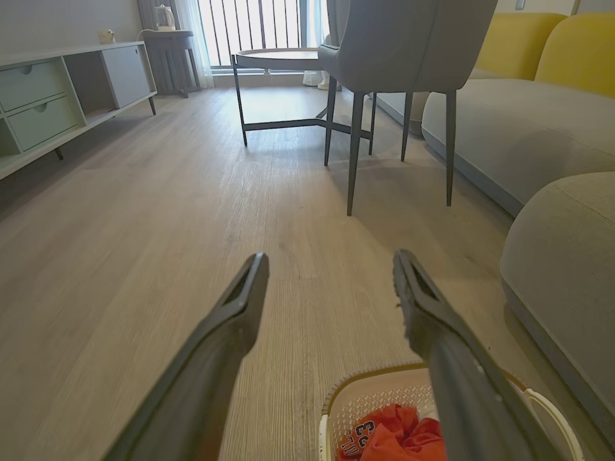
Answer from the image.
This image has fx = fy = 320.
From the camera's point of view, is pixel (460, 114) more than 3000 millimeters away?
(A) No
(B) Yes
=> (A)
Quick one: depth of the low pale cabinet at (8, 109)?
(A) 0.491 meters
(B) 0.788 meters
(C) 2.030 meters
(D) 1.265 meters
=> (D)
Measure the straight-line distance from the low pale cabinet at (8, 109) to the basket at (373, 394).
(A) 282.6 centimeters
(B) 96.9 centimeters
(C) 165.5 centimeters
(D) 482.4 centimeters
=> (C)
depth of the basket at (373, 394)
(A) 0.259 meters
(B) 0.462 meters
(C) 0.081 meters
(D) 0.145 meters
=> (B)
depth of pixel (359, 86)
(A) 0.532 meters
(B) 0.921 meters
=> (B)
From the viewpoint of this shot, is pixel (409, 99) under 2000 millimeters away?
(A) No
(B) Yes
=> (B)
